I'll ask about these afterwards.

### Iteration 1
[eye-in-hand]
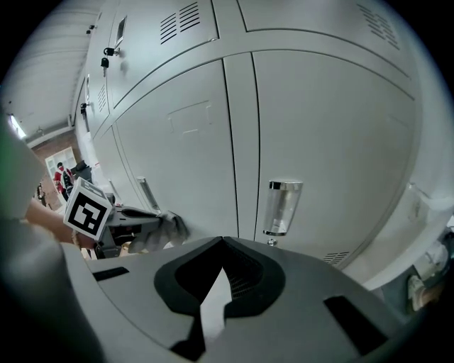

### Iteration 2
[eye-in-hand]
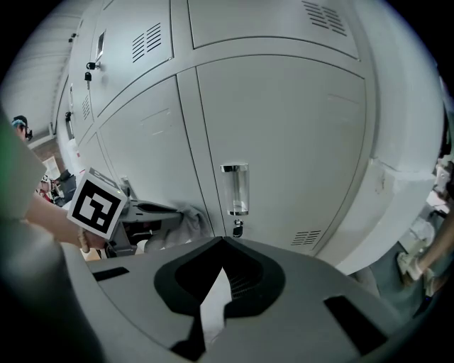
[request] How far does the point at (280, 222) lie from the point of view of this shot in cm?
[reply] 21.2 centimeters.
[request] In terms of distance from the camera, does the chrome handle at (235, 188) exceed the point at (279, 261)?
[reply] Yes.
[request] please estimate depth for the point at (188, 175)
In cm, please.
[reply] 18.8 centimeters.
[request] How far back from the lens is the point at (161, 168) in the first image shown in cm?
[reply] 17.9 centimeters.
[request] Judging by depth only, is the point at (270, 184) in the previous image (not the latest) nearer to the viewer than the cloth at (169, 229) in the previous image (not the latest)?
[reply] Yes.
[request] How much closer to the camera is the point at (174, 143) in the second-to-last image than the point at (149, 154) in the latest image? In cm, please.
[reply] 3.2 centimeters.
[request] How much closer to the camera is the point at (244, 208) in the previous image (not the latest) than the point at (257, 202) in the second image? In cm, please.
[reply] 2.9 centimeters.
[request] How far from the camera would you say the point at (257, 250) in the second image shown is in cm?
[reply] 7.6 centimeters.
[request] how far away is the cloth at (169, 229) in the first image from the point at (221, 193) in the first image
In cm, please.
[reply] 17.4 centimeters.
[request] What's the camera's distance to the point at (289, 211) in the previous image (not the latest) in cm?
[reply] 14.3 centimeters.
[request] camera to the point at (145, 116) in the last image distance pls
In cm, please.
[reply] 14.1 centimeters.
